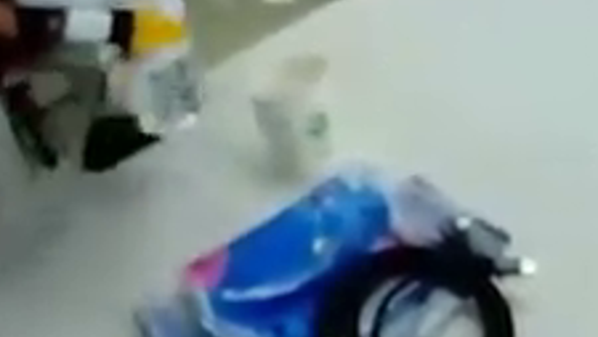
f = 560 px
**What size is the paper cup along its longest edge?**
About 3.9 inches.

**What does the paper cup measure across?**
Roughly 2.0 inches.

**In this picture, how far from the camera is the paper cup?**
About 15.9 inches.

